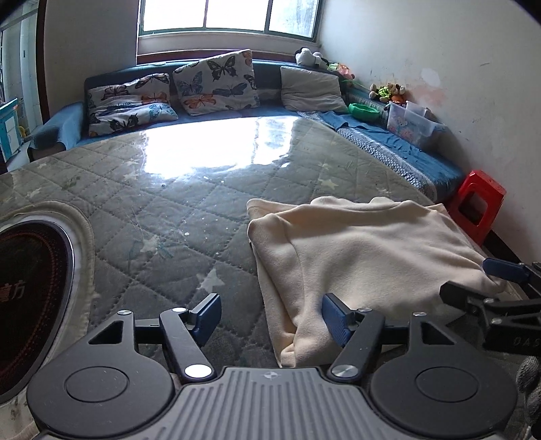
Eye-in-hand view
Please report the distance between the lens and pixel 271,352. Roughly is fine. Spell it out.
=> Six inches
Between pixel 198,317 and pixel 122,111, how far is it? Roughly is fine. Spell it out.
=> Sixty-six inches
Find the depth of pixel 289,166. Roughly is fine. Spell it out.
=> Fourteen inches
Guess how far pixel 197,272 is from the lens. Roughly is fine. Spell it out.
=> Eight inches
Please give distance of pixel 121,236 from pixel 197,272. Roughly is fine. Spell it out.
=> Four inches
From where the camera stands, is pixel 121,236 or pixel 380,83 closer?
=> Pixel 121,236
